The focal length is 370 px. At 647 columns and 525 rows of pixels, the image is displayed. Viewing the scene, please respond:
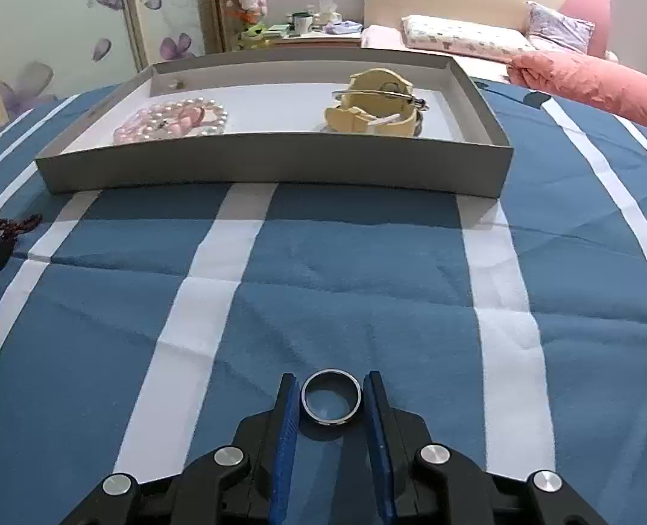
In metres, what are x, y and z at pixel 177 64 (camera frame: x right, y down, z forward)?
(-0.162, -0.224, 0.351)

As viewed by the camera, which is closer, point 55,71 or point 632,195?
point 632,195

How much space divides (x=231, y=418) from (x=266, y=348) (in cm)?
3.1

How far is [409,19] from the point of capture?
1.593 metres

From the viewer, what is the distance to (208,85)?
13.99 inches

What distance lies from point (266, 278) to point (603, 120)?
1.414ft

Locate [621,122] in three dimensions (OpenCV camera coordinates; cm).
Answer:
(36.9, -18.6, 33.0)

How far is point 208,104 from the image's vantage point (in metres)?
0.281

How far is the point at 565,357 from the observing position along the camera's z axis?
0.128 m

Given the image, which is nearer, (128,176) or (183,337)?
(183,337)

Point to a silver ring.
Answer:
(330, 404)

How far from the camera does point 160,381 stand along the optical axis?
0.427ft

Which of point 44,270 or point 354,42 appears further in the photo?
point 354,42

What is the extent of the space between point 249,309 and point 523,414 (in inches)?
4.61

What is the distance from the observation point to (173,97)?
34.6 centimetres

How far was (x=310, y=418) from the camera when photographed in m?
0.117

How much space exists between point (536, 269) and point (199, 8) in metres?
2.223

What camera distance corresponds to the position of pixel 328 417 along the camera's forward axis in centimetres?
12.0
